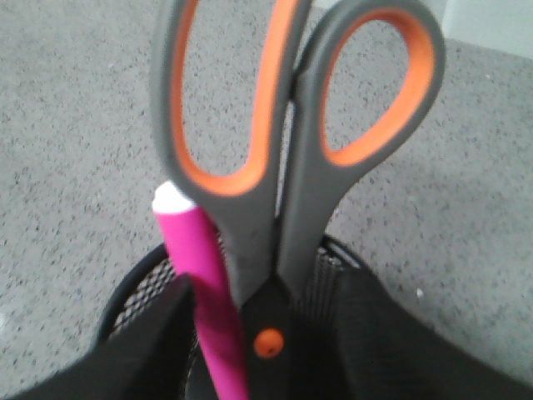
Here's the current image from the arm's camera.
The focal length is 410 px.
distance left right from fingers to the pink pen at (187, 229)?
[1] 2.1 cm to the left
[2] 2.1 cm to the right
1
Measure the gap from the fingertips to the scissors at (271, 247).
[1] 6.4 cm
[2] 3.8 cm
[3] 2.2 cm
3
